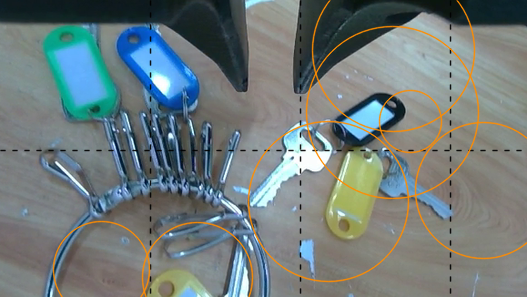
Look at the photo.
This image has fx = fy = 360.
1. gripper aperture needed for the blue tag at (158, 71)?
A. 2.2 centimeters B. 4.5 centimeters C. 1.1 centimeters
A.
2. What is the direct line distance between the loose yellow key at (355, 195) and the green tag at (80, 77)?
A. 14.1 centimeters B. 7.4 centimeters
A.
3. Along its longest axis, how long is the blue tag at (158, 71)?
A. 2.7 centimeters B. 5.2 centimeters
B.
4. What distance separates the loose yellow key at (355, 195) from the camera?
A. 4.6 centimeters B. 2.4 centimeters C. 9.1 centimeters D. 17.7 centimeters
D.
